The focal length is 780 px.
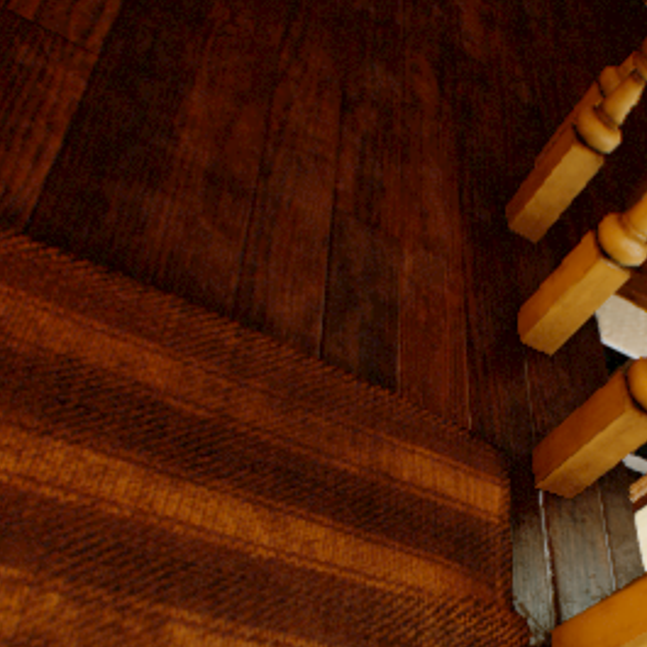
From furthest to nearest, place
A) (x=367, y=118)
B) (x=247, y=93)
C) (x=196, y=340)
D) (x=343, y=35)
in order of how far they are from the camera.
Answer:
1. (x=343, y=35)
2. (x=367, y=118)
3. (x=247, y=93)
4. (x=196, y=340)

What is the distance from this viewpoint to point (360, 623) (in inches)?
35.4

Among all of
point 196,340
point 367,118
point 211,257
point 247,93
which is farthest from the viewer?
point 367,118

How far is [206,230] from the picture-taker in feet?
4.29

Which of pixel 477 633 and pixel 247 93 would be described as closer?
pixel 477 633

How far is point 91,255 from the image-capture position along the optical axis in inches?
46.2

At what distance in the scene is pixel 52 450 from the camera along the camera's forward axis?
908 millimetres

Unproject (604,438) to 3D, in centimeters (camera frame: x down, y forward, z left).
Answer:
(17, 115, -43)

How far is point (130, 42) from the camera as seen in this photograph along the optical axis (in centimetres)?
153

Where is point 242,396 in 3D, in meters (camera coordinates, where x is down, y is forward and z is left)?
(0.11, 1.08, 0.10)

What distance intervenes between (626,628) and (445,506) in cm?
31

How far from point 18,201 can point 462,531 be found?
0.74 m

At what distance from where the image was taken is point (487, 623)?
95 centimetres

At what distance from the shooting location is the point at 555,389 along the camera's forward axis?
145 centimetres

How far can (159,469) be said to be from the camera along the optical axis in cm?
94

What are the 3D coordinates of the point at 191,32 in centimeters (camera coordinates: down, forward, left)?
(-50, 164, 22)

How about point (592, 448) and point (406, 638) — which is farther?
point (592, 448)

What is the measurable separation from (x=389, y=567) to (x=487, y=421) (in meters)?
0.41

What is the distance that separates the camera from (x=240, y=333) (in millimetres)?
1159

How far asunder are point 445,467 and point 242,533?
1.19 ft

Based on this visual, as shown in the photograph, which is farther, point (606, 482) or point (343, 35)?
point (343, 35)

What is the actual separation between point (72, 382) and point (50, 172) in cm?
38

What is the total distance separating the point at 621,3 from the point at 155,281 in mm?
2743
